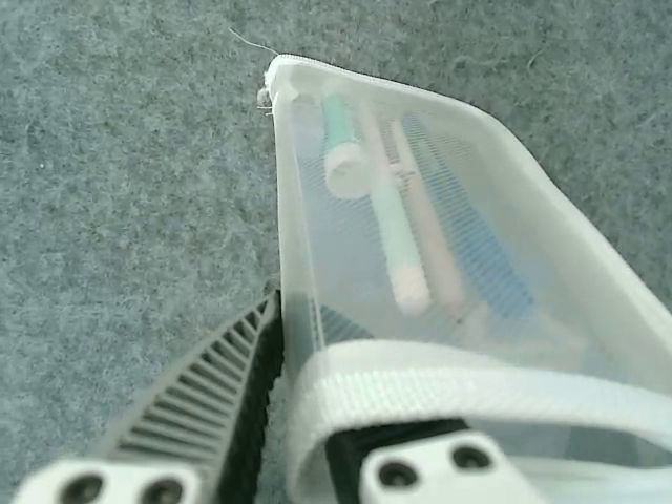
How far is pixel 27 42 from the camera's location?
0.226 m

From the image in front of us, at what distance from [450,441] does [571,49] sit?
252 mm

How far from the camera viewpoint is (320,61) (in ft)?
0.792

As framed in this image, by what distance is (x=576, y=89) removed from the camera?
0.846ft

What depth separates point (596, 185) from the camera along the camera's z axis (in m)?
0.267

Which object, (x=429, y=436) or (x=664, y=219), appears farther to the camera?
(x=664, y=219)

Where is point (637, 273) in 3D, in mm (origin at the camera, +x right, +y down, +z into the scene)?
(177, 10, 278)

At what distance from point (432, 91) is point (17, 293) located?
238 mm

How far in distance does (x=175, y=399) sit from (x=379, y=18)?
0.719 ft

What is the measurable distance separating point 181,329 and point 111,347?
0.121 ft

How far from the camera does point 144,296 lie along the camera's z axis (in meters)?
0.250

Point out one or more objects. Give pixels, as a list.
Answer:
- pouch wall (545, 274)
- green-capped pen (384, 210)
- pale pink pen (431, 242)

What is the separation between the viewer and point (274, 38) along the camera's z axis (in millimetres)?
238

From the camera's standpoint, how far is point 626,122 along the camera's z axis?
263mm

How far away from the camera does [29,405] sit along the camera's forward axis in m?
0.252

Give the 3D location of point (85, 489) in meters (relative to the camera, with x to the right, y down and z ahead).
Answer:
(-0.037, 0.035, 0.071)
